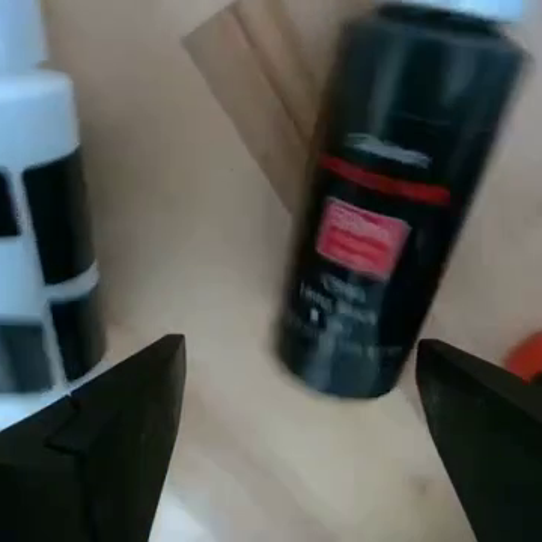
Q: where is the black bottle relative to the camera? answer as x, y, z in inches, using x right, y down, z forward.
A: 1.0, -0.4, 3.5
